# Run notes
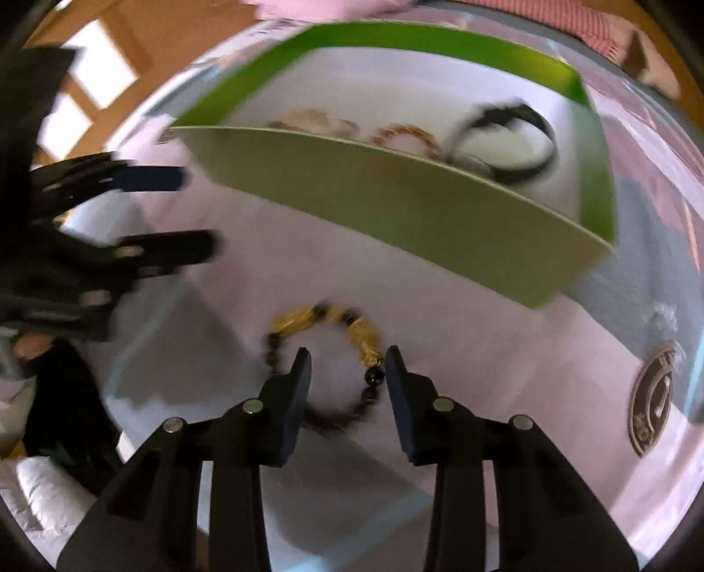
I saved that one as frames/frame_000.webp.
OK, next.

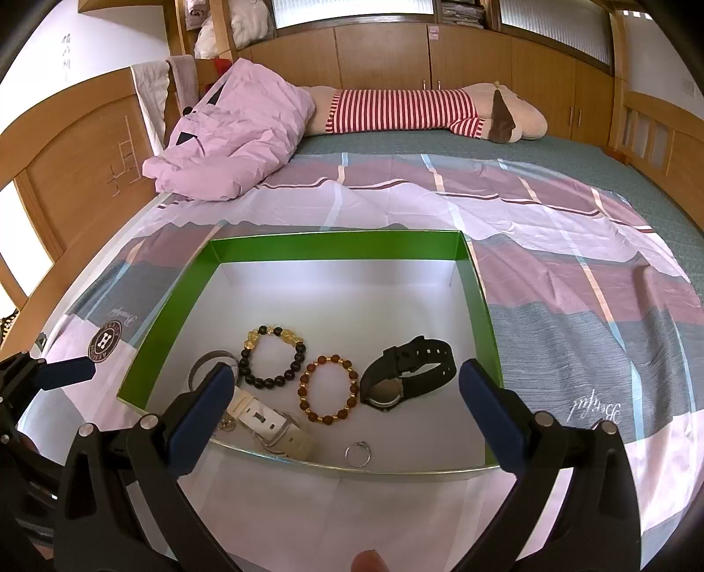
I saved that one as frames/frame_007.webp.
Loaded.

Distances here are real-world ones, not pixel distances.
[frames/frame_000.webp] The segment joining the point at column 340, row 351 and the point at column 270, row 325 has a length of 1.7 inches.
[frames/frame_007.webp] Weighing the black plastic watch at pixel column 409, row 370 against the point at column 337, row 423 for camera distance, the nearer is the black plastic watch at pixel column 409, row 370.
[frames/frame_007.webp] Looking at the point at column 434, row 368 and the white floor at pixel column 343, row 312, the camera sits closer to the point at column 434, row 368.
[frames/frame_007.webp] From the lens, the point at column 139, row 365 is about 6.8 inches away.
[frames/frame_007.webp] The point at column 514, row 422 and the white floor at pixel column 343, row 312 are 8.7 inches apart.
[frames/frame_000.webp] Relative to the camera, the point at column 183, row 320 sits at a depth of 6.5 inches.
